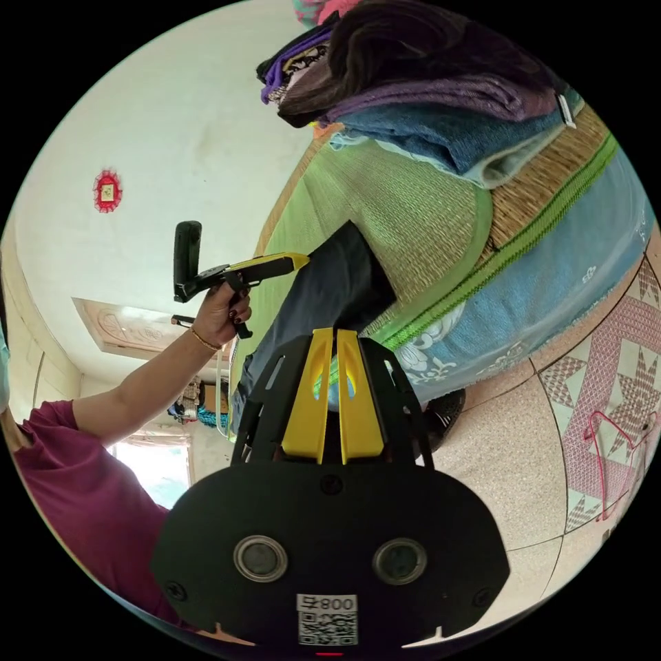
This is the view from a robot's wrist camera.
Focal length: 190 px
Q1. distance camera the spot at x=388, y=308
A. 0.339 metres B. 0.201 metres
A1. A

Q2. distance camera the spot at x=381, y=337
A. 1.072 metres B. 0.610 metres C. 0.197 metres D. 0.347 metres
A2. D

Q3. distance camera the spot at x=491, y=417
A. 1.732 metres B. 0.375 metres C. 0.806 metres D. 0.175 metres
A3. C

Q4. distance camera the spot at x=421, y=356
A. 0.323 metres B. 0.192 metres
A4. A

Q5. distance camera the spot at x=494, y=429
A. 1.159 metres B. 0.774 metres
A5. B

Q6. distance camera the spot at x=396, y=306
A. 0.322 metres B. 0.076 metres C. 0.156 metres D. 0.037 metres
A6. A

